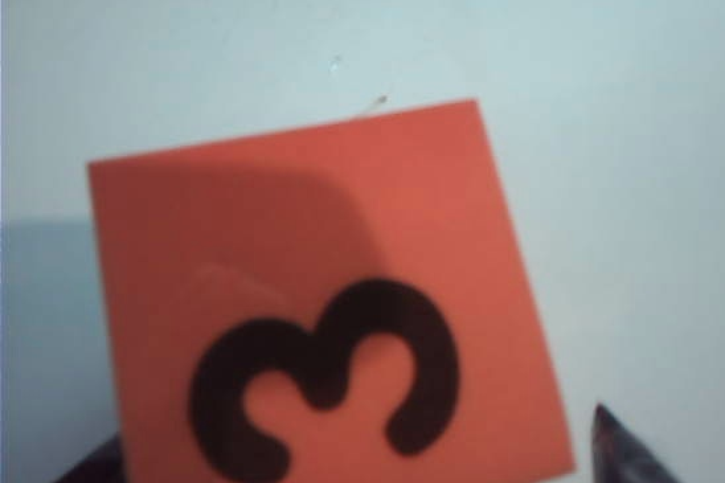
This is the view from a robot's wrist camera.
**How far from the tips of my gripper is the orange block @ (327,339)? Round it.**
roughly 0.03 m

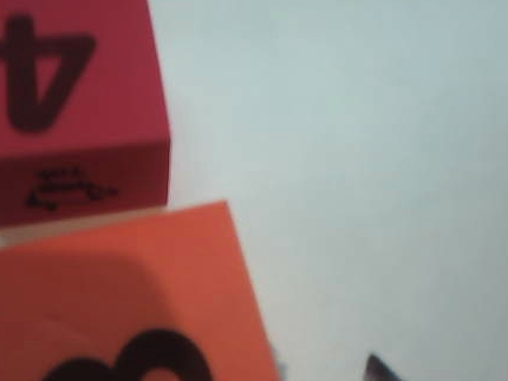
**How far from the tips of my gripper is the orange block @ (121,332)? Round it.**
roughly 0.01 m

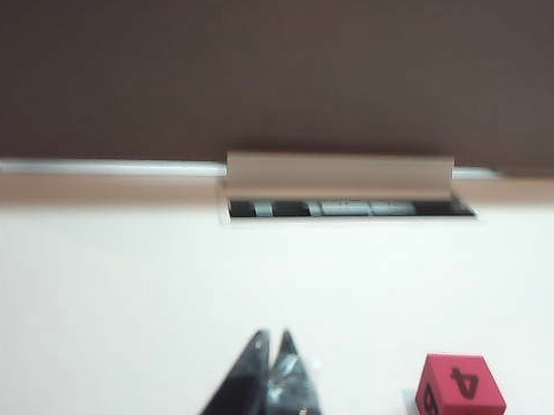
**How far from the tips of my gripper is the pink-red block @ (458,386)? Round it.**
roughly 0.36 m

